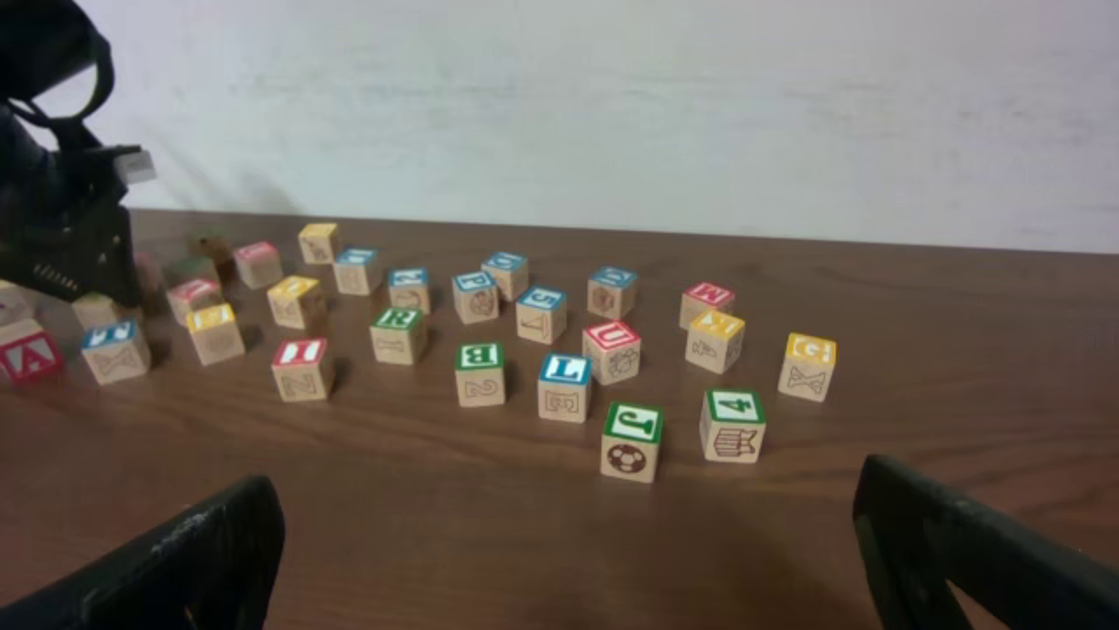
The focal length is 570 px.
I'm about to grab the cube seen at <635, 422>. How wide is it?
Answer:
29 mm
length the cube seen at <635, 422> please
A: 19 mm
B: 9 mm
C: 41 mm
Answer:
C: 41 mm
